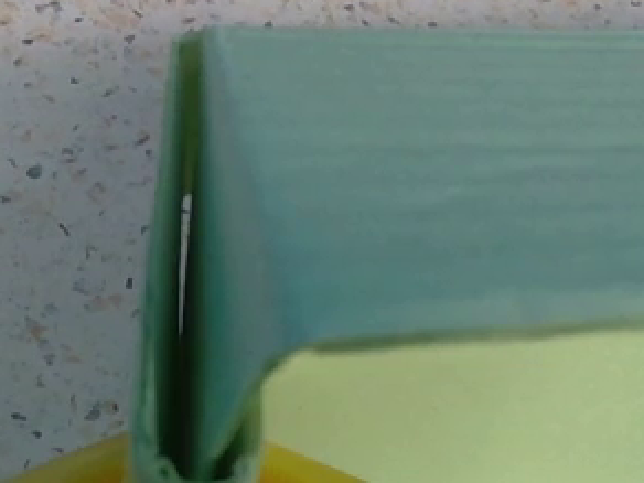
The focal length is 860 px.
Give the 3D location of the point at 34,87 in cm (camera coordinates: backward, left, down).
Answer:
(-18.1, 6.4, -3.4)

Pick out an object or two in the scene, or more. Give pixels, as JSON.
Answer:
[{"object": "paper box", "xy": [526, 190]}]

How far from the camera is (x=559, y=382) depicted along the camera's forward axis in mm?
125

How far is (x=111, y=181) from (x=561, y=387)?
97 millimetres

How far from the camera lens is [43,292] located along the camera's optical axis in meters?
0.16

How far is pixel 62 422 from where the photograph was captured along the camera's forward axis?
15.5 centimetres

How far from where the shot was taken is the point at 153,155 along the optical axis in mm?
182

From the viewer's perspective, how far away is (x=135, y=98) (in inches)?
7.34

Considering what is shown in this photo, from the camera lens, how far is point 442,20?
21.8 cm

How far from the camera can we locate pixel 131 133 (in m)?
0.18

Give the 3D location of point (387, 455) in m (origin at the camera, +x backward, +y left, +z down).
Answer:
(-0.126, -0.008, 0.030)

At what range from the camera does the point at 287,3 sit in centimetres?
20.8
